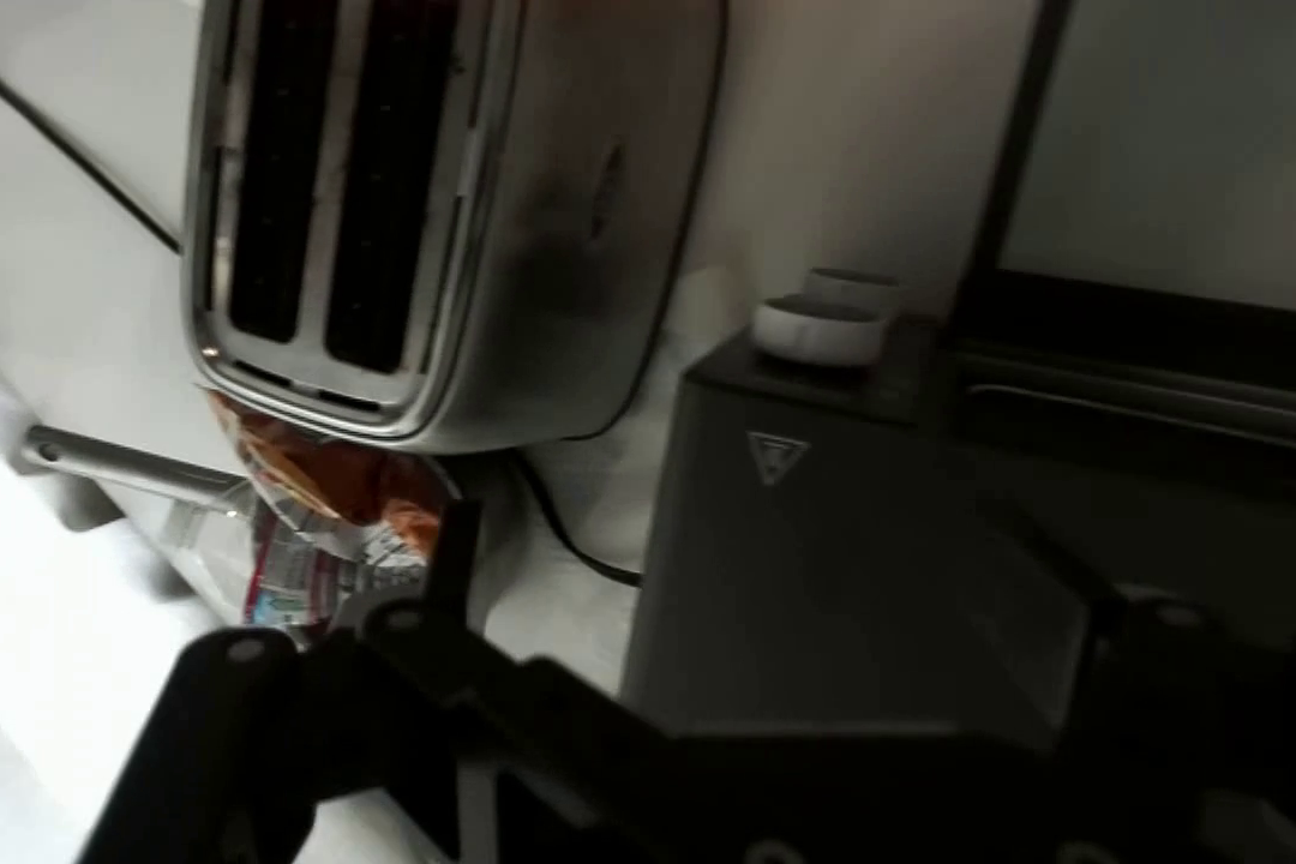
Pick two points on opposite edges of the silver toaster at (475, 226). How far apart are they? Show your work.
True span ≈ 22.8 cm
Opposite edges: (189, 226), (685, 226)
Apparent span = 685 - 189 = 496 px
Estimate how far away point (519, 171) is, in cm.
31.1
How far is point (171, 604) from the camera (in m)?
0.643
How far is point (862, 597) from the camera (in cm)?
24.9
